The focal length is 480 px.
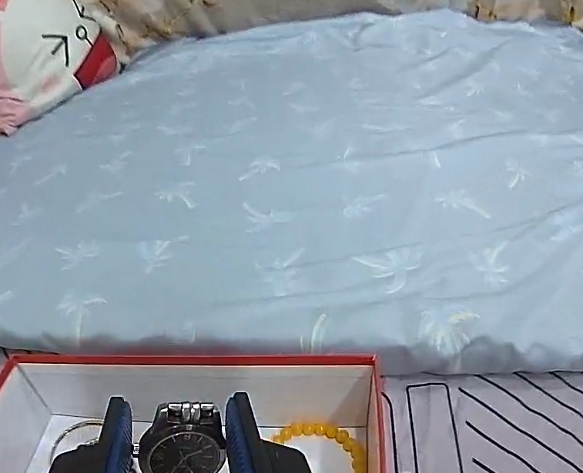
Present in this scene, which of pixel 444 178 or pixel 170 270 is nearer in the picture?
pixel 170 270

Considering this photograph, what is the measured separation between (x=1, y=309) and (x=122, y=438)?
1.033 feet

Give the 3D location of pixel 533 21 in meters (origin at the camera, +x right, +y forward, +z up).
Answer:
(0.541, 0.858, 0.464)

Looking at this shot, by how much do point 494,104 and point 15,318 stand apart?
616 millimetres

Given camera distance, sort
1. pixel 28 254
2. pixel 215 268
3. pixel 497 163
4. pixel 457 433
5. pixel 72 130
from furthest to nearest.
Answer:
pixel 72 130 → pixel 497 163 → pixel 28 254 → pixel 215 268 → pixel 457 433

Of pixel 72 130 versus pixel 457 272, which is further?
pixel 72 130

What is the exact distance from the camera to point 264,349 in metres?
0.294

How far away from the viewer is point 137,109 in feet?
2.234

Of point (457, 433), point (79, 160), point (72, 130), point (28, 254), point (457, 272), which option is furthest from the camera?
point (72, 130)

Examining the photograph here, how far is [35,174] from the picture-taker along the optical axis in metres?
0.544

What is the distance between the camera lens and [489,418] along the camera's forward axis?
0.267m

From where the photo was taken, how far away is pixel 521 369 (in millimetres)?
283

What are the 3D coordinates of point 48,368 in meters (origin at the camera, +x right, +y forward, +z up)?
(-0.150, 0.262, -0.081)

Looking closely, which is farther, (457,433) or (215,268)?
(215,268)

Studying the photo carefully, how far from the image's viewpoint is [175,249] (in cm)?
38.1

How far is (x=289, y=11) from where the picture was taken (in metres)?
0.923

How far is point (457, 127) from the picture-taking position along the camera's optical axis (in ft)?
1.755

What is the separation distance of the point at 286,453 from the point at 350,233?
294 mm

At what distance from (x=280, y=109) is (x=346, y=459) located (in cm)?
46.2

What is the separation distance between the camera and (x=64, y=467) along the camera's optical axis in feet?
0.255

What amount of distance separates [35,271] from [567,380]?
431 mm

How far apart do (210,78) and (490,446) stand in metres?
0.682

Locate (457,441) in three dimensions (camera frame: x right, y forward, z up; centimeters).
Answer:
(10.6, 25.7, -11.7)
